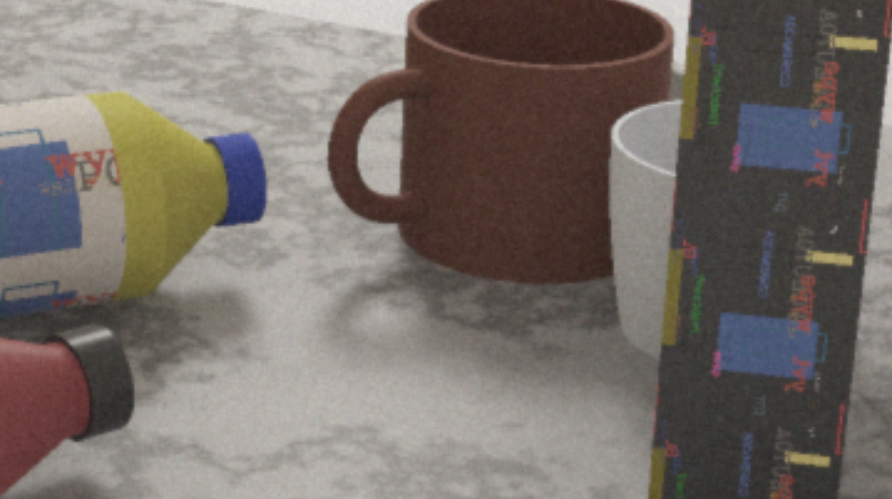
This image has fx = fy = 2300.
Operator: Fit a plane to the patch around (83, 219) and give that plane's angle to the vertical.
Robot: 13 deg
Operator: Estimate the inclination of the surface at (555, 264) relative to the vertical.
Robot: 0 deg
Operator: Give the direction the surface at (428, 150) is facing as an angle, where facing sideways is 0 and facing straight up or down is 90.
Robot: 0 deg
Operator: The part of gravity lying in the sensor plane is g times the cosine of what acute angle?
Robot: 23 deg
